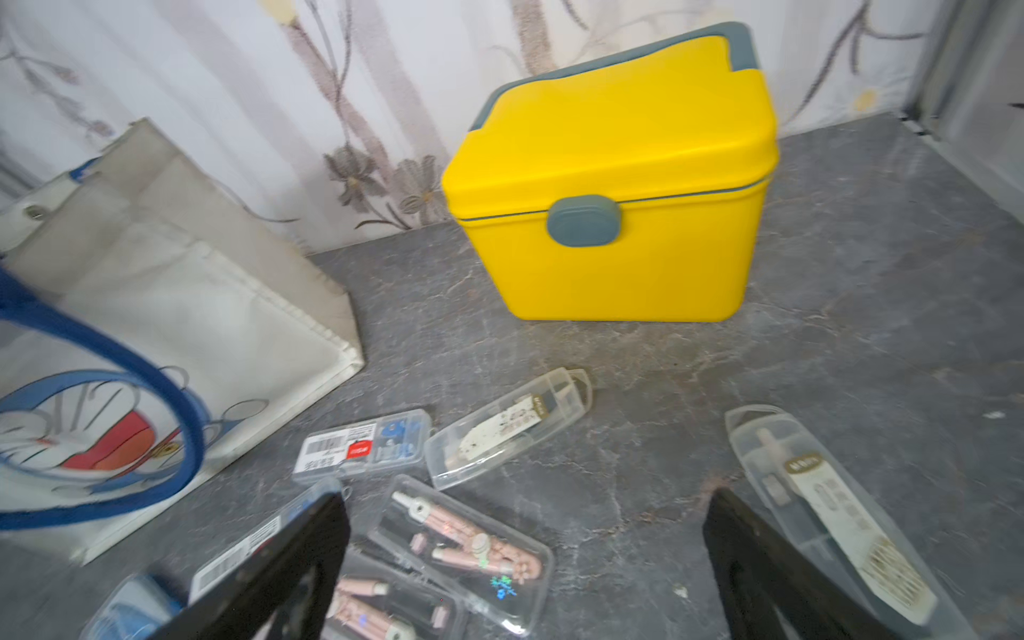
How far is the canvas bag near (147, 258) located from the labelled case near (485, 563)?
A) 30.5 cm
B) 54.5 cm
A

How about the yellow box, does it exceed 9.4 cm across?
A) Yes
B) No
A

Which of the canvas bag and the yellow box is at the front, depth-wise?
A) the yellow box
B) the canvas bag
A

